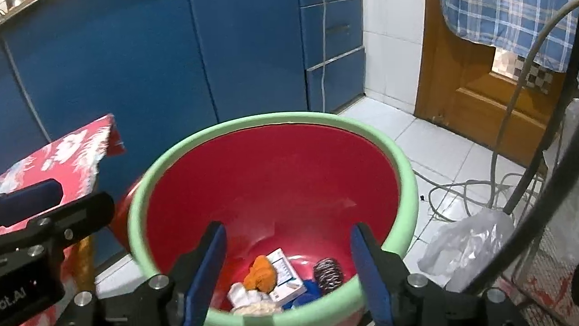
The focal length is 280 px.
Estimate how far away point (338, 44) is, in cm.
103.8
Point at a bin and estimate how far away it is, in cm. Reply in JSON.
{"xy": [267, 173], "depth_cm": 34.9}
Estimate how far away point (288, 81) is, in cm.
94.6
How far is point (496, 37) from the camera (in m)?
0.670
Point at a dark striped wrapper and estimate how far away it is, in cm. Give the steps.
Pixel: (327, 273)
Edge pixels: (314, 281), (341, 268)
Apparent span = sqrt((341 - 314)^2 + (281 - 268)^2) = 30 px
Actual span ≈ 4.2 cm
Distance = focal length * actual span / apparent span = 280 * 4.2 / 30 = 39.2 cm
